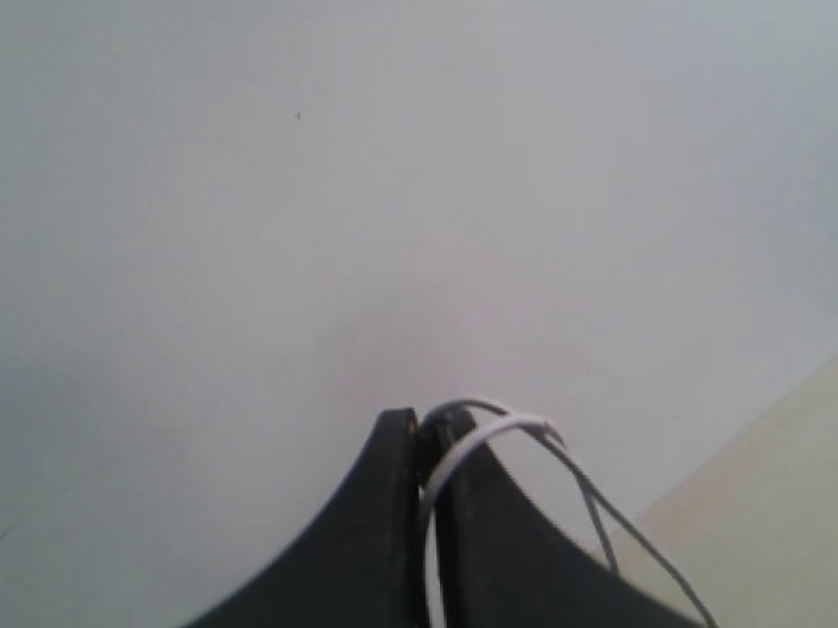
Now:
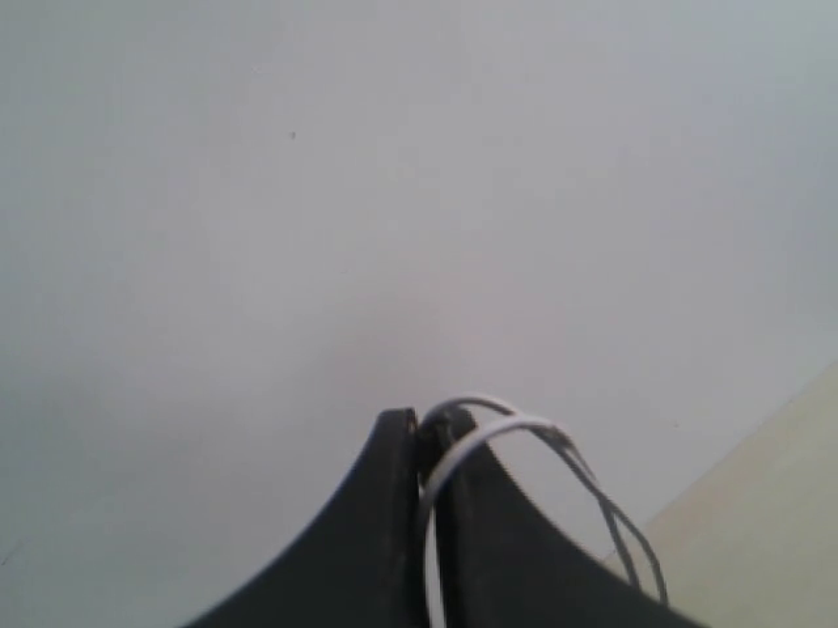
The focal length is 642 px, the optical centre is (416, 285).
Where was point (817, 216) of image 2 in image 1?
out of view
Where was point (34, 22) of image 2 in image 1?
out of view
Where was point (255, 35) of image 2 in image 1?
[299, 0]
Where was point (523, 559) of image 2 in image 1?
on the gripper
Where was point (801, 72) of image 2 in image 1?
out of view
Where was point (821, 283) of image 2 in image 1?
out of view
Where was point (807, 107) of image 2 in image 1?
out of view
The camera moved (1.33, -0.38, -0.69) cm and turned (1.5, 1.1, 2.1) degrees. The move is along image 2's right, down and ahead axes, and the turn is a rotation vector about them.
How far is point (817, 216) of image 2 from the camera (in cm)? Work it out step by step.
In image 1: out of view, so can't triangulate
Depth by eye: about 48.9 cm
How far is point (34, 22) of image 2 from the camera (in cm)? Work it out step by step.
In image 1: out of view, so can't triangulate
Depth by eye: about 31.8 cm
